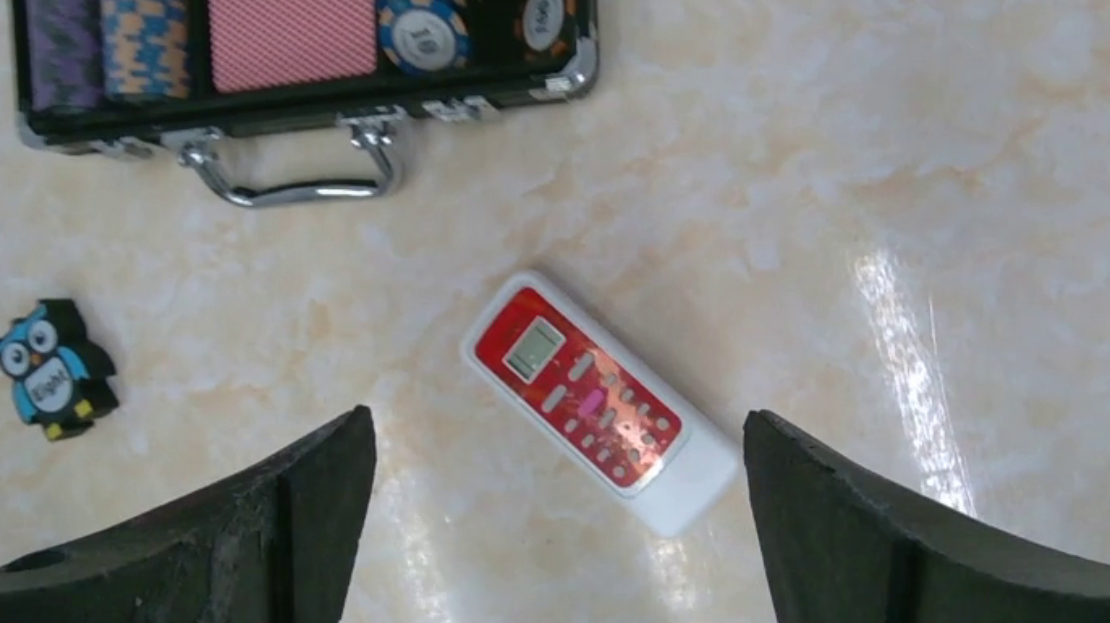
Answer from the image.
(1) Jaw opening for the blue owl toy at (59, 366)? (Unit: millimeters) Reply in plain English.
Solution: Measured across, the blue owl toy at (59, 366) comes to 56 millimeters.
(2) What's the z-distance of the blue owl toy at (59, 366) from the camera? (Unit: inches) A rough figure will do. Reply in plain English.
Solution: The range from the camera to the blue owl toy at (59, 366) is 15 inches.
